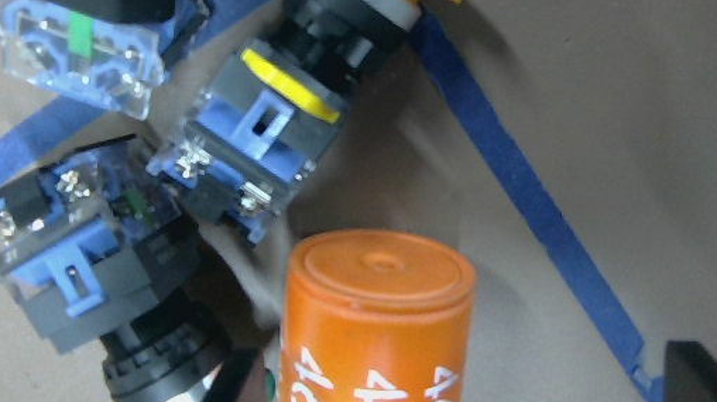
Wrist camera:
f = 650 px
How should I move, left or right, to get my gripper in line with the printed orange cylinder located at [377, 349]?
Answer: The answer is left.
